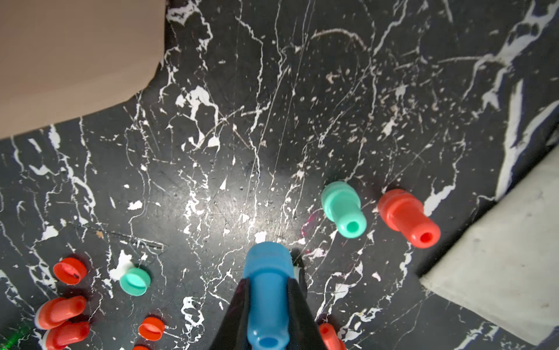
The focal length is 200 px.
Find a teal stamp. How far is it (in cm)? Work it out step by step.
Pixel: (343, 208)
Edges: (333, 182), (354, 237)
Apparent span = √((354 − 333)² + (237 − 182)²) = 59 px
Actual span ≈ 3.9 cm
Distance = focal length × actual span ÷ apparent span = 200 × 3.9 ÷ 59 = 13.2 cm
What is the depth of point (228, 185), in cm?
15.7
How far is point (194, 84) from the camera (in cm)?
13.3
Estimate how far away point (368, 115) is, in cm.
13.3
